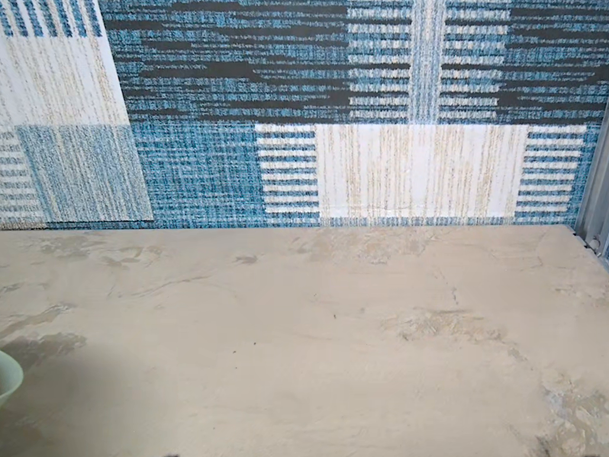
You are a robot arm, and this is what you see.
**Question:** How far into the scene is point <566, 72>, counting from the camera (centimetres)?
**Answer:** 41.4 cm

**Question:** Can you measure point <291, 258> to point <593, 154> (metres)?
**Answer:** 0.384 m

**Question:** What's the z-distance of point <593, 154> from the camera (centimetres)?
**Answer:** 44.1 cm

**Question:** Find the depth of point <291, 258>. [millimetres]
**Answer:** 430 mm

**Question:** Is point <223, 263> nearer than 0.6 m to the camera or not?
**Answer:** yes

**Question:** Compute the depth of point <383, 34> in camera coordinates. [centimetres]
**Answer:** 43.3 cm

